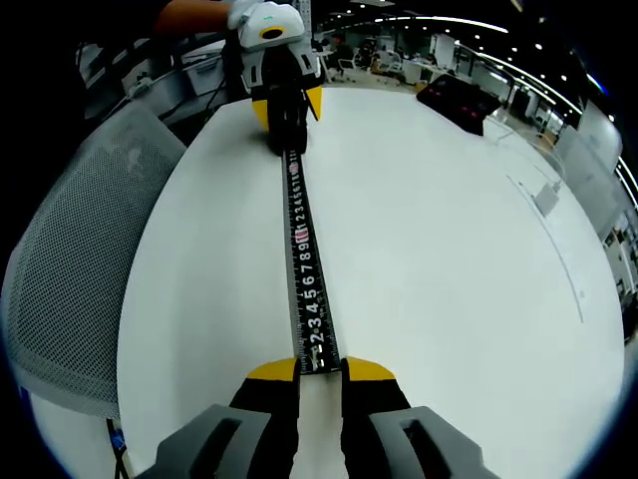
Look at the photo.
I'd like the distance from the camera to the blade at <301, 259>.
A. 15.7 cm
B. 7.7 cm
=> A.
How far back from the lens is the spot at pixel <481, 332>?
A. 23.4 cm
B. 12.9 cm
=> B.
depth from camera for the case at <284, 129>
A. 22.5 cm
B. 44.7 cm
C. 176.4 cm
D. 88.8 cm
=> A.
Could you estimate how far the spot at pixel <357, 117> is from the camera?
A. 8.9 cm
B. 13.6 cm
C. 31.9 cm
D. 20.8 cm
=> C.
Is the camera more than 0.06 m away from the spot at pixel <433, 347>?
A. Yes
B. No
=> A.
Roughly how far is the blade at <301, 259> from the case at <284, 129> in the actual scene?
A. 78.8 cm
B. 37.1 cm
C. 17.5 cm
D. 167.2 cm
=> C.
